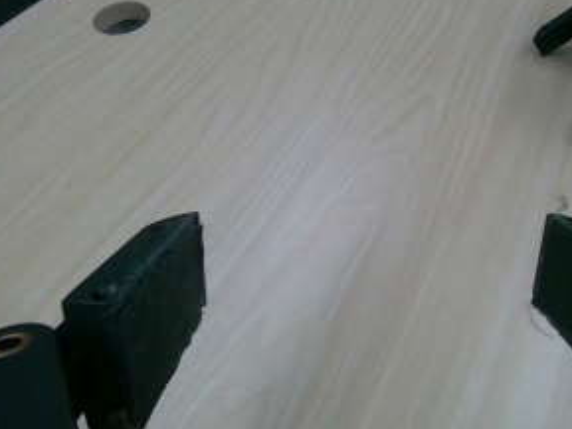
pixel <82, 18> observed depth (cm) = 40.2
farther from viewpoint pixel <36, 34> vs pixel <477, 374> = pixel <36, 34>
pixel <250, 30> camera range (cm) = 37.6
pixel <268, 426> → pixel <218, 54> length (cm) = 28.4
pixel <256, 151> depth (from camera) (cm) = 30.4
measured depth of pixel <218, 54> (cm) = 36.2
